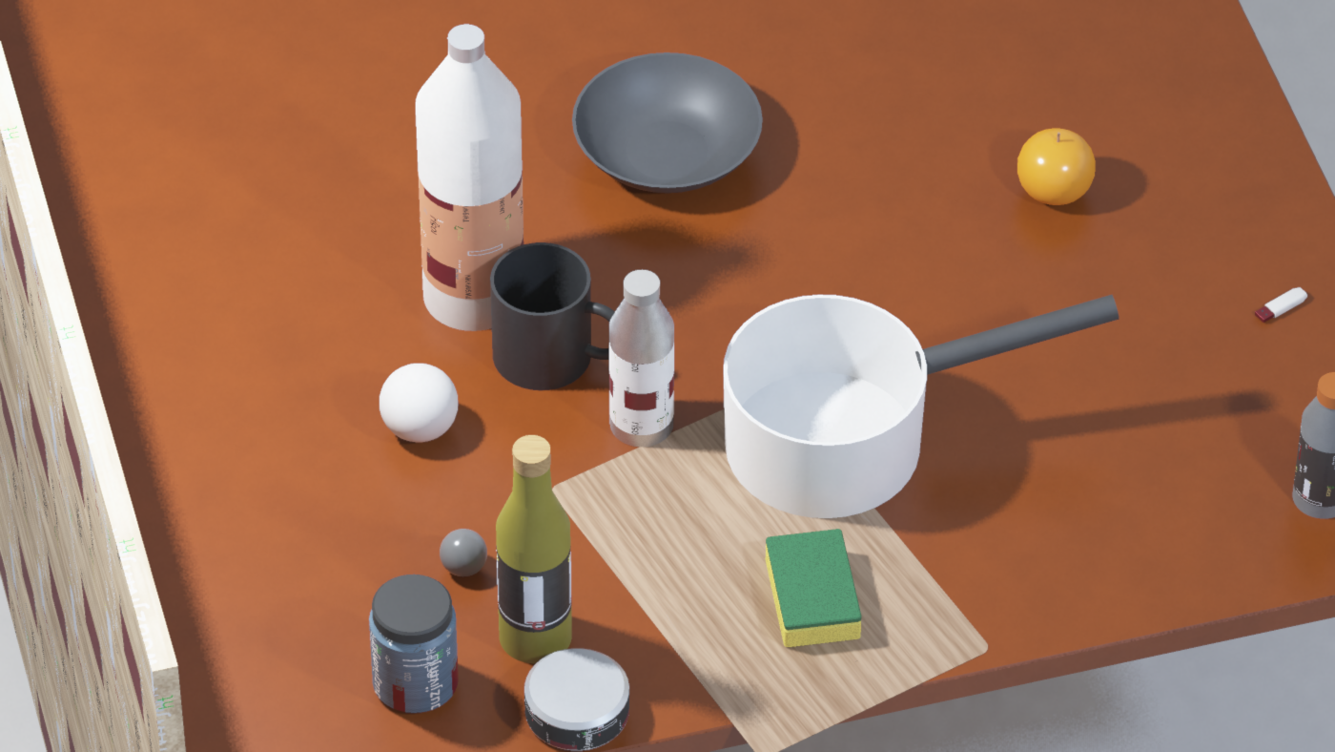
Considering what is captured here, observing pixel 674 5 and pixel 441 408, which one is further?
pixel 674 5

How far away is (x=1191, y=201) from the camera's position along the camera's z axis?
5155mm

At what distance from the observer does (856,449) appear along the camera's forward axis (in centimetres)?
484.3

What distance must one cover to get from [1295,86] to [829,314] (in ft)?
5.43

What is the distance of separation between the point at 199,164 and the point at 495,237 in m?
0.35

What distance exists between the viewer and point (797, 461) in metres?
4.85

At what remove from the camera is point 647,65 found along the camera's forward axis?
5217mm

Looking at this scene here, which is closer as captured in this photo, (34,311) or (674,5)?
(34,311)

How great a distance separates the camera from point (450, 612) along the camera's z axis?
185.19 inches

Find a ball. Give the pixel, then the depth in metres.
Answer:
(463, 553), 4.832 metres

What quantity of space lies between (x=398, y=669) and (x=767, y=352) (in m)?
0.47

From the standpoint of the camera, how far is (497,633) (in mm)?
4820

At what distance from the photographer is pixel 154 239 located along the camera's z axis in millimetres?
5120

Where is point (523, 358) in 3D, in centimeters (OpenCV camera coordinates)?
(-12.3, -1.5, 497.5)

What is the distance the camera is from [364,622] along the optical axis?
4827mm

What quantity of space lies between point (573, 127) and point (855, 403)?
0.38 m

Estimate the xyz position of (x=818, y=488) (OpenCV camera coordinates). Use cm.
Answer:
(12.6, 9.3, 487.5)

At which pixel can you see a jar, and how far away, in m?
(413,643), 4.695 m
